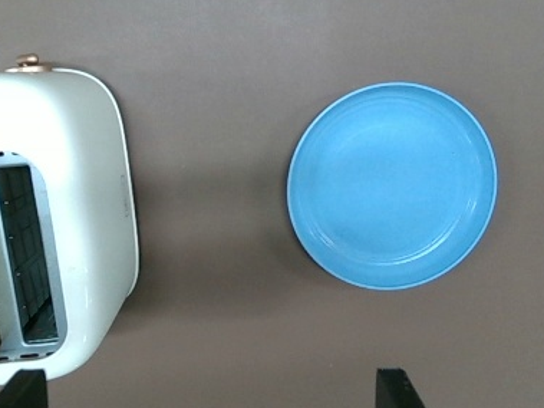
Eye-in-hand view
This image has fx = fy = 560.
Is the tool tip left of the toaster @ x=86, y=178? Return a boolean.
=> false
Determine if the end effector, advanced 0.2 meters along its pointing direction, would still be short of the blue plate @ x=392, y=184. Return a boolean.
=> true
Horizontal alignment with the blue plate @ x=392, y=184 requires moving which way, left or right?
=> right
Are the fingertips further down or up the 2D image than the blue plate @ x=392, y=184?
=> down
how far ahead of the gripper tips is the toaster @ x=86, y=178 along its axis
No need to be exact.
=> about 9 inches
